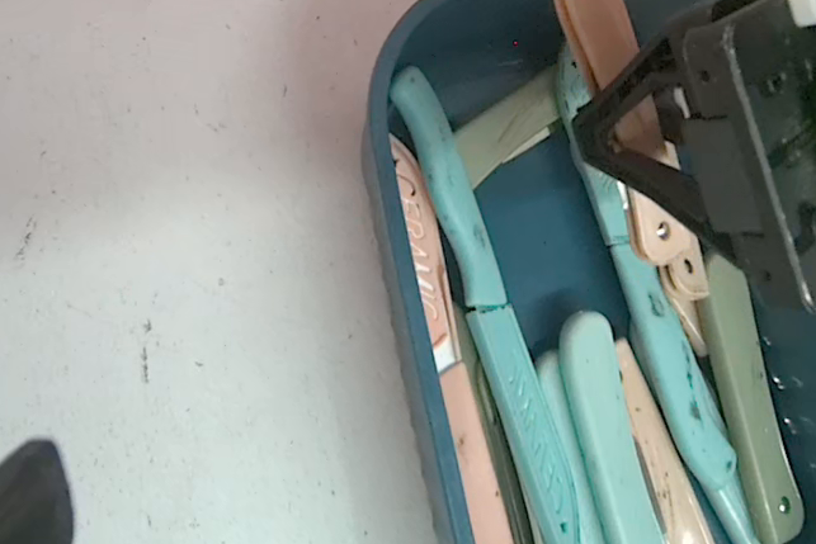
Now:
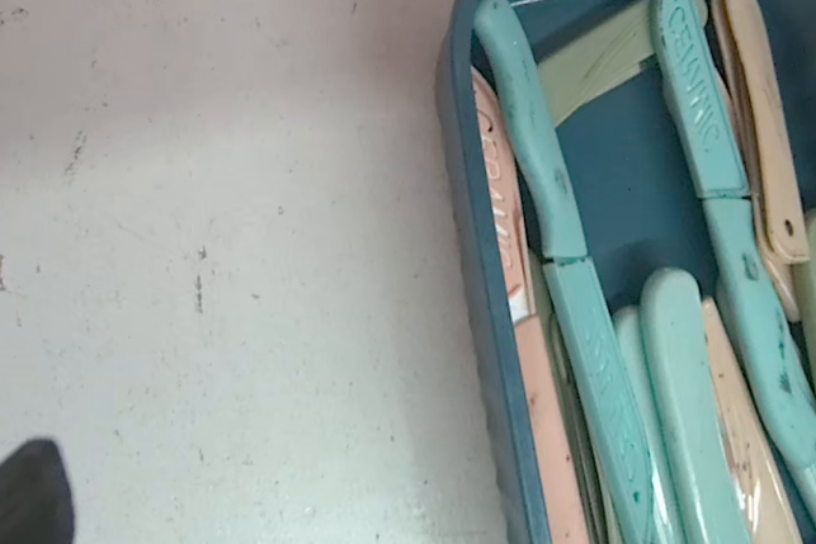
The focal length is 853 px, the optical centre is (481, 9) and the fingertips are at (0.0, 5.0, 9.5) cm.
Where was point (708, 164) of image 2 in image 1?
[613, 213]
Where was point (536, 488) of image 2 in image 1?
[467, 522]
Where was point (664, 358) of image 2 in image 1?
[583, 395]
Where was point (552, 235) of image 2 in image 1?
[473, 285]
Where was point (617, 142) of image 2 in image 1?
[530, 201]
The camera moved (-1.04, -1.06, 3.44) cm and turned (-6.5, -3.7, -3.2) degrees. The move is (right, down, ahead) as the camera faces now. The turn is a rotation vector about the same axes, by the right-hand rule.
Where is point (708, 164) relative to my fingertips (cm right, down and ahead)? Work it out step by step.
Match in image 1: (613, 213)
Lens distortion: small
Without the rotation = (613, 213) rotated by (6.5, 3.7, 3.2) degrees = (658, 123)
Parallax in x = 658 − 708 = -50 px
Pixels from centre = 658 − 481 = 177 px
Depth = (focal length × move right − pixels from centre × move ahead) / parallax = (853 × (-1.04) − 177 × 3.44) / (-50) = (-887.12 − 608.88) / (-50) = -1496 / (-50) = 29.9 cm
Right of the camera ≈ 8.0 cm
Down from the camera ≈ 5.1 cm
From the fingertips = (right, down, depth) − fingertips = (8.0, 5.1, 29.9) − (0.0, 5.0, 9.5) = (8.0, 0.1, 20.4) cm
Is that point where the fingertips would close? no
